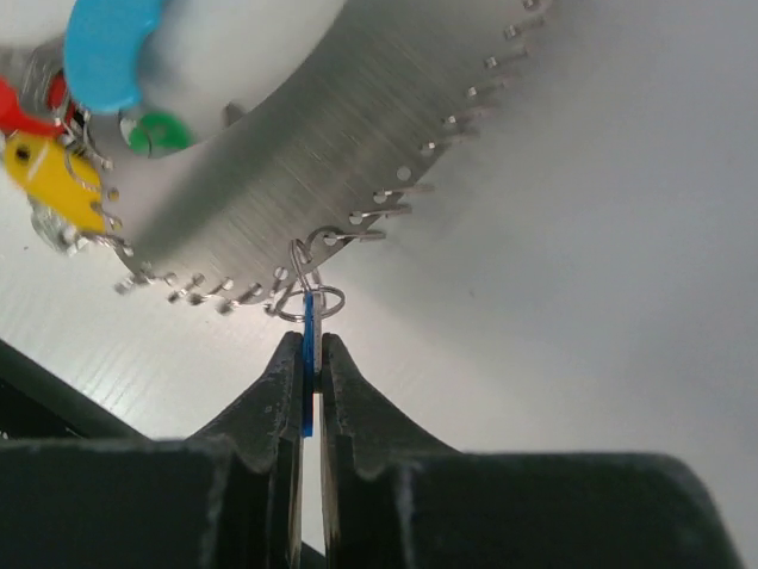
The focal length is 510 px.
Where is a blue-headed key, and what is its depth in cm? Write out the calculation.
Position in the image: (112, 20)
Opposite edges: (65, 39), (138, 56)
Span in pixels = √((138 − 65)² + (56 − 39)²) = 75 px
Physical span ≈ 2.3 cm
Depth = focal length × physical span / span in pixels = 510 × 2.3 / 75 = 15.6 cm
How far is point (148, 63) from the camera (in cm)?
17.6
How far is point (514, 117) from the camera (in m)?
0.172
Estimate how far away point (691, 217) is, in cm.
17.7
